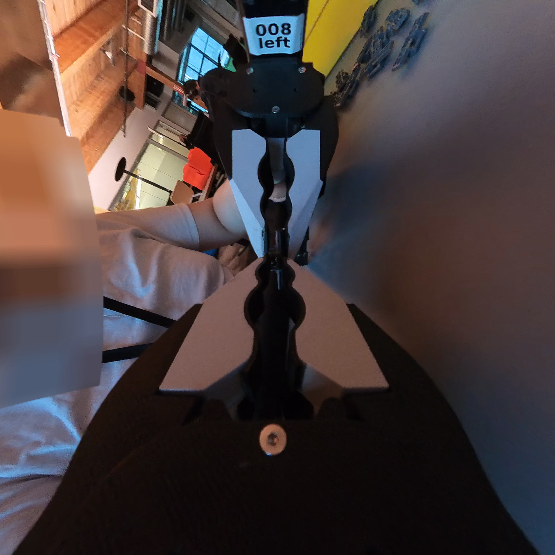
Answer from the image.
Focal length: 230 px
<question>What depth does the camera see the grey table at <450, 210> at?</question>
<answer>Approximately 0.121 m.</answer>
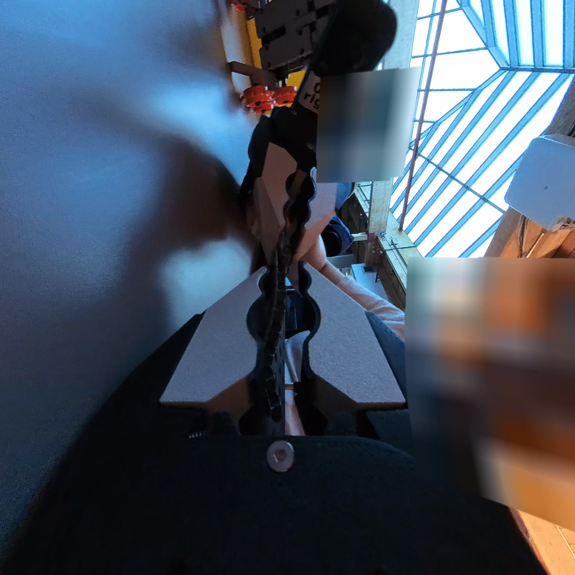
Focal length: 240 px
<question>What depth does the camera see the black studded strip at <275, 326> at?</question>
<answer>Approximately 0.127 m.</answer>
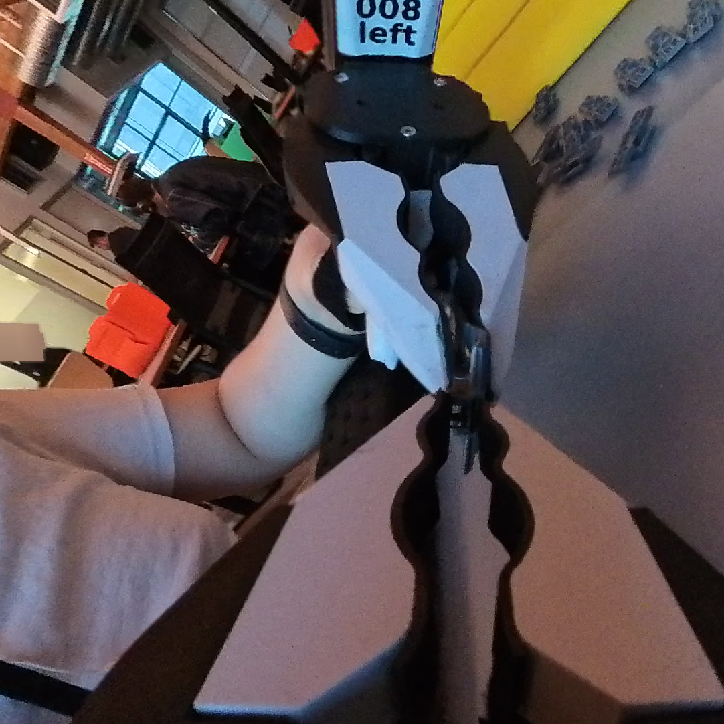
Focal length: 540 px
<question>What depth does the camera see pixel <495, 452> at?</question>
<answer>Approximately 0.120 m.</answer>
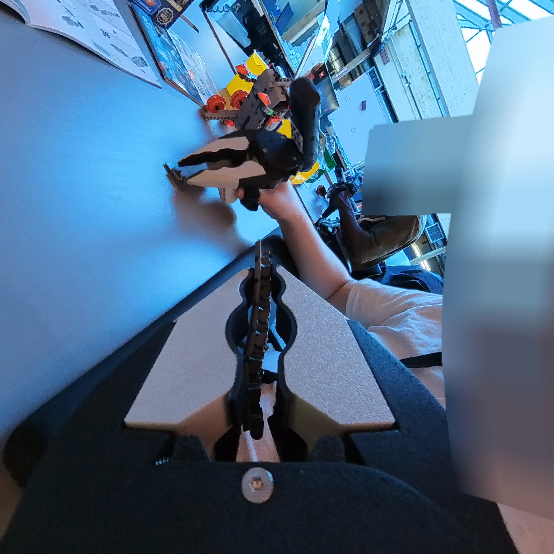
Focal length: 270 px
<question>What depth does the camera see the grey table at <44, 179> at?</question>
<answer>Approximately 0.198 m.</answer>
